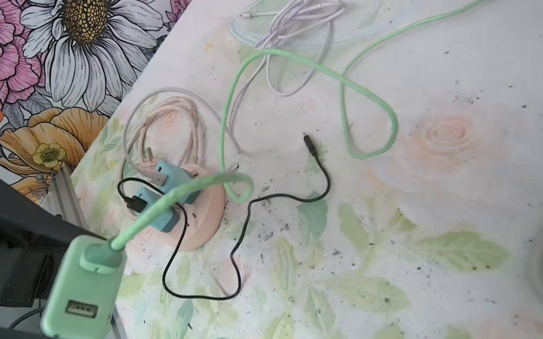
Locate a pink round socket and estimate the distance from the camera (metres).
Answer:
(206, 229), 0.343 metres

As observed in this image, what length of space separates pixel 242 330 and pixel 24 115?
58.4 cm

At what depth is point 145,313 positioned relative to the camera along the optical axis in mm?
355

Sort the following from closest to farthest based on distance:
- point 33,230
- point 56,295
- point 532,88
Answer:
point 56,295
point 33,230
point 532,88

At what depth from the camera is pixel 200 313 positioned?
12.64 inches

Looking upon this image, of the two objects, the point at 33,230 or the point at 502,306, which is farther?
the point at 502,306

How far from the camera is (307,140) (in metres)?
0.339

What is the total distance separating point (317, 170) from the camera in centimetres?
32.8

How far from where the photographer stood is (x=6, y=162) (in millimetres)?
548

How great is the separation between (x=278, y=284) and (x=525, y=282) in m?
0.176

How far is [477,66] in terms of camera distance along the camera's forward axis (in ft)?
0.991

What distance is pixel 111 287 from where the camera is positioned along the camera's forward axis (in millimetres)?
122

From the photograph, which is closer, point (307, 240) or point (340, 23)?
point (307, 240)

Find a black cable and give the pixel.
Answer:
(247, 217)

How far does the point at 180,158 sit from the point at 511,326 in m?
0.370

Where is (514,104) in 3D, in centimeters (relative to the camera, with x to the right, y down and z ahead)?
(18.4, -4.6, 27.7)

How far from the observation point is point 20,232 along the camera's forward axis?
5.90 inches

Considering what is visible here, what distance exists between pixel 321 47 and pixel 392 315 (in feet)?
0.945

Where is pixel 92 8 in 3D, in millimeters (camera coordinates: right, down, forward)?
(-345, -290, 549)
